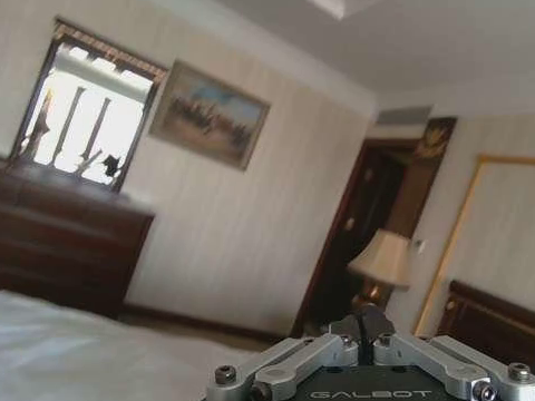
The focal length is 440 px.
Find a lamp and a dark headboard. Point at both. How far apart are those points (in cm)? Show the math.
Lamp: at (382, 263), depth ≈ 268.7 cm
Dark headboard: at (504, 330), depth ≈ 213.3 cm
Offset across the image ≈ 60.2 cm
Depth offset = 268.7 - 213.3 = 55.4 cm
Distance = √(offset across the image² + depth offset²) = √(60.2² + 55.4²) = 81.8 cm
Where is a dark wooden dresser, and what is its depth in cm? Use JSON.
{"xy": [60, 243], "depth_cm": 263.9}
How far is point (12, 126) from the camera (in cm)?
277.1
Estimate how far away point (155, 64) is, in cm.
302.7
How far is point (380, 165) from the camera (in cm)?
380.4
